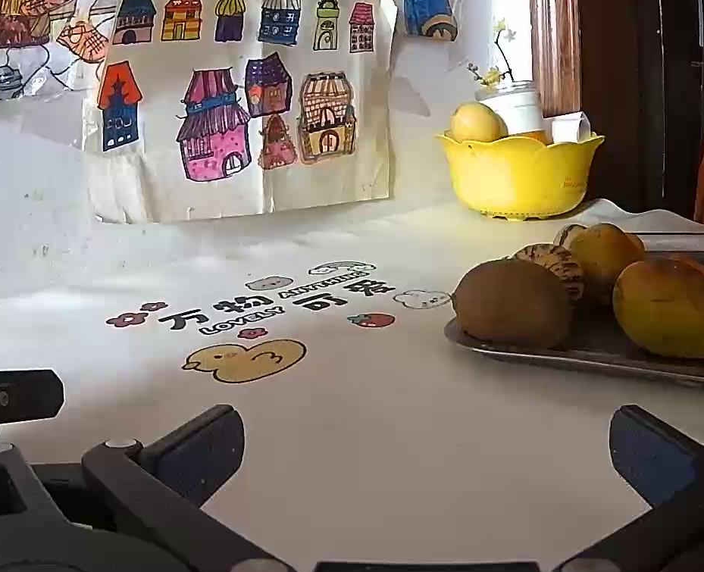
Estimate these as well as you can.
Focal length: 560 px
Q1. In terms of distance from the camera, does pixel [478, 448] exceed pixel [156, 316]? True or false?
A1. False

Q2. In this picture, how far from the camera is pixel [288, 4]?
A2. 55.2 centimetres

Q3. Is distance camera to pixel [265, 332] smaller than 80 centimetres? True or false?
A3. True

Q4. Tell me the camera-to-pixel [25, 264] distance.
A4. 44.9 centimetres

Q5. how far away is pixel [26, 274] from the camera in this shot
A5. 45.1 centimetres

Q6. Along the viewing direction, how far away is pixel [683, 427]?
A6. 21.0 centimetres

